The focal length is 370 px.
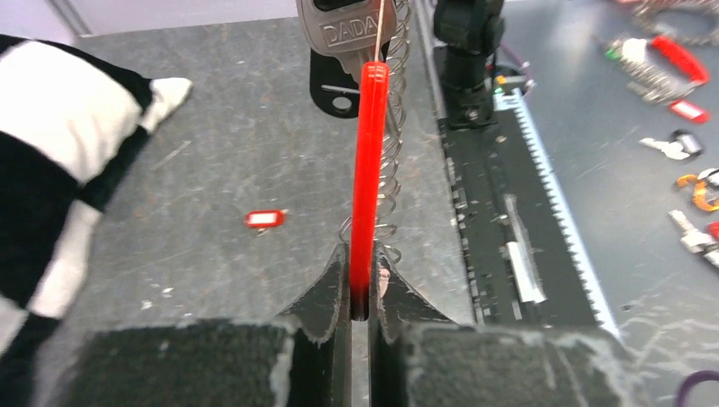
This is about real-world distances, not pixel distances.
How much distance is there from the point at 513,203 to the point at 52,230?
0.518 m

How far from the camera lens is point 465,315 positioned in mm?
368

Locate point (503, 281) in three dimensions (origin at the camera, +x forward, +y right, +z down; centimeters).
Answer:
(38.5, 14.5, 8.0)

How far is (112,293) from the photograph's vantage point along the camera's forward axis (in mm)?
410

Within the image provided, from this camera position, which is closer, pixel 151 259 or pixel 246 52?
pixel 151 259

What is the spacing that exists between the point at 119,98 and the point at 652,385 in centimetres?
67.5

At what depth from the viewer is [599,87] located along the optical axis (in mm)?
547

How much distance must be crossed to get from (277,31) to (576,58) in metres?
0.540

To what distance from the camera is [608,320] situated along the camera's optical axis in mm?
352

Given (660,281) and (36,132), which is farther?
(36,132)

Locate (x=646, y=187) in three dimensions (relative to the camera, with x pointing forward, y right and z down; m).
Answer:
(0.436, 0.338, -0.020)

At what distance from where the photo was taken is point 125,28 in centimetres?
79.2

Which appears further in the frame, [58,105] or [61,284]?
[58,105]

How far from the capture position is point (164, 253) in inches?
17.16

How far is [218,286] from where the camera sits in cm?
40.6

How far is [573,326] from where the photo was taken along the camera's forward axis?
1.149 ft

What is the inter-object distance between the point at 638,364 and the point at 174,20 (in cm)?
96.6

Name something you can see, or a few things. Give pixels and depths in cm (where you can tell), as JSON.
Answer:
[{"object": "small red tag", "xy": [264, 219], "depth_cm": 44.8}, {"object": "black-headed key", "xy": [339, 80]}]
